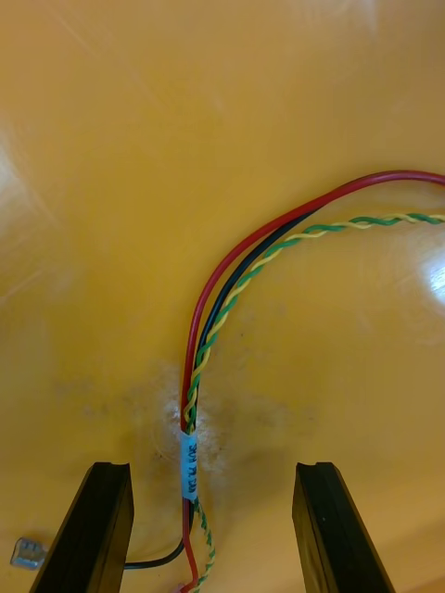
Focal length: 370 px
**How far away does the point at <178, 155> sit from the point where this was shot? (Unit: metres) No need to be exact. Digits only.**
0.08

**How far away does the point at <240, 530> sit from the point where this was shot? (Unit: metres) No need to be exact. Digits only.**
0.13

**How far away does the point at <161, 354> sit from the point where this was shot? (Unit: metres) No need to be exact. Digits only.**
0.10

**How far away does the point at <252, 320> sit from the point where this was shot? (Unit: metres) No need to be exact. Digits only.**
0.10

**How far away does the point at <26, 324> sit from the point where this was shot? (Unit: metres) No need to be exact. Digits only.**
0.09

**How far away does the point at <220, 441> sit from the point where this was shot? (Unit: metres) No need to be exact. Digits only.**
0.11

